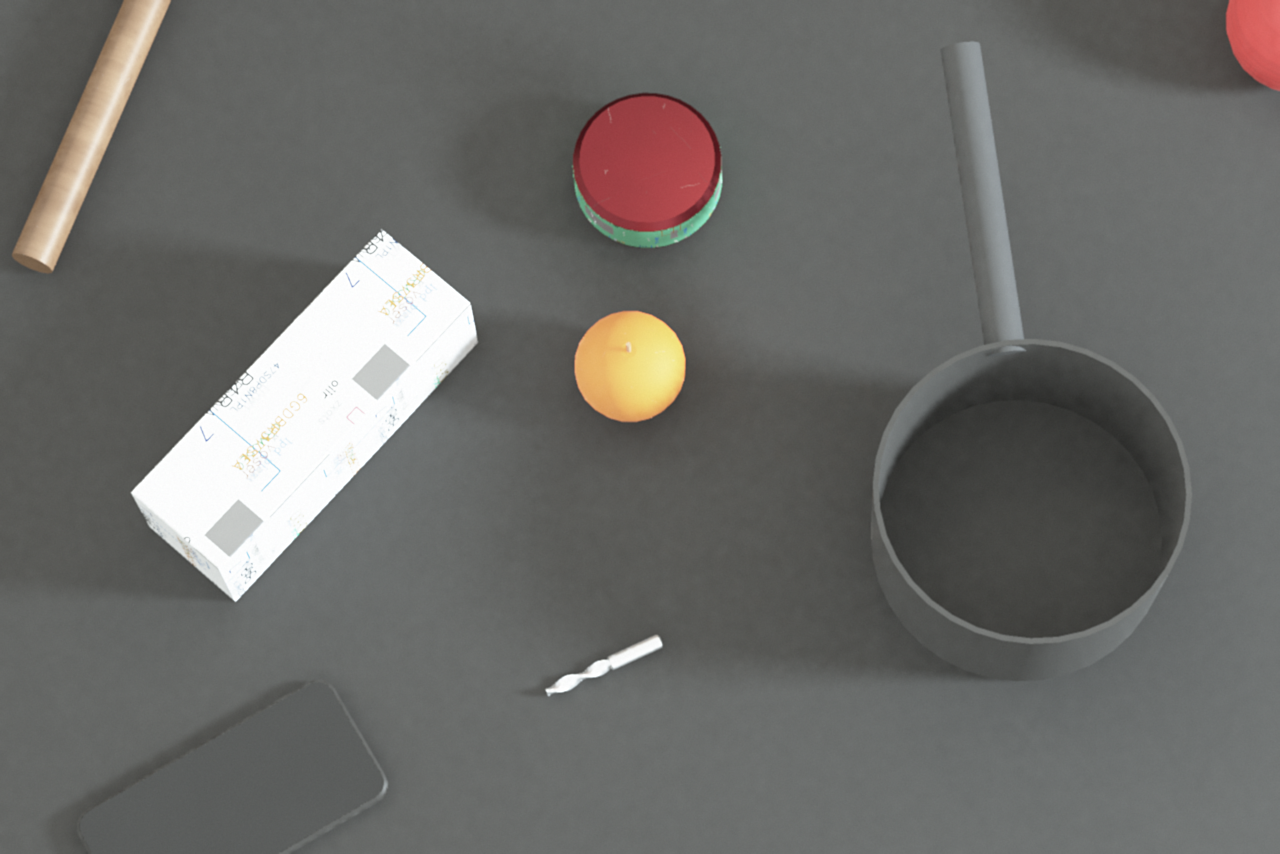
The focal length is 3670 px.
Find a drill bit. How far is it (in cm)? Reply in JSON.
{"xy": [608, 664], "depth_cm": 202.6}
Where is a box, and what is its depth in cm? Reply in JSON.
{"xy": [307, 415], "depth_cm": 200.7}
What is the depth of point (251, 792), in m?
2.01
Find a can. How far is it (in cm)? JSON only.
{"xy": [647, 170], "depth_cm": 208.3}
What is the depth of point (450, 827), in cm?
200.7
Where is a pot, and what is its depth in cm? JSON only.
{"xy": [1021, 469], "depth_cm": 205.7}
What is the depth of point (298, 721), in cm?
201.8
